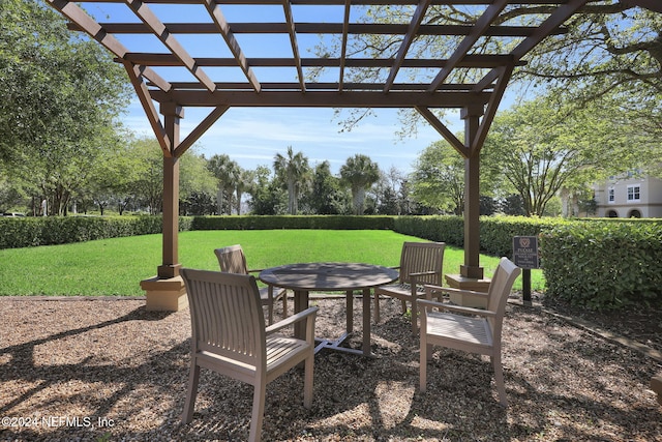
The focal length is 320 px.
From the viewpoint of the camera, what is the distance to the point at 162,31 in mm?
3170

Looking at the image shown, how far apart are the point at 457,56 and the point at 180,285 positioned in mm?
4608

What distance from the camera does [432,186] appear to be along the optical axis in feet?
73.6

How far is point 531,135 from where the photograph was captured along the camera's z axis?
28.4ft

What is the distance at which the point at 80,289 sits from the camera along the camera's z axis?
18.9 feet

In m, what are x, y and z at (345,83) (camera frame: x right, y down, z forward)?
(0.21, -1.90, 4.47)

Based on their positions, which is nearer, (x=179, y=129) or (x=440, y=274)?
(x=440, y=274)

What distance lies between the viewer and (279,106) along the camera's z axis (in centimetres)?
476

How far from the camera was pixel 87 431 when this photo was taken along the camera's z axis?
2102mm

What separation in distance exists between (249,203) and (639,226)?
144 ft

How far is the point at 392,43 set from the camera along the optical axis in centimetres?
498

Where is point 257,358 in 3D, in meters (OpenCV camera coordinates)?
(-0.44, 0.82, 1.93)

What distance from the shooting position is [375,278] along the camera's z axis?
3.19 metres

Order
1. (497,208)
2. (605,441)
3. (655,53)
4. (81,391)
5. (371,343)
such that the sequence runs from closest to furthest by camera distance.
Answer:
(605,441), (81,391), (371,343), (655,53), (497,208)

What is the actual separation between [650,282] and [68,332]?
24.1ft

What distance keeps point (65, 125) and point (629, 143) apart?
14.6 metres

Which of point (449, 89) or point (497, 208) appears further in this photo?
point (497, 208)

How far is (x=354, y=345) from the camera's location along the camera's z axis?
346 centimetres

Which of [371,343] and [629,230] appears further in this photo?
[629,230]

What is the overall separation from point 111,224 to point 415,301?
18.2m

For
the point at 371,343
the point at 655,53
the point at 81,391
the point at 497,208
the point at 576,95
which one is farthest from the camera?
the point at 497,208

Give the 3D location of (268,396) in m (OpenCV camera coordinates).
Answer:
(-0.48, 1.36, 2.50)

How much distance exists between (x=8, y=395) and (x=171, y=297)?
2.13 meters
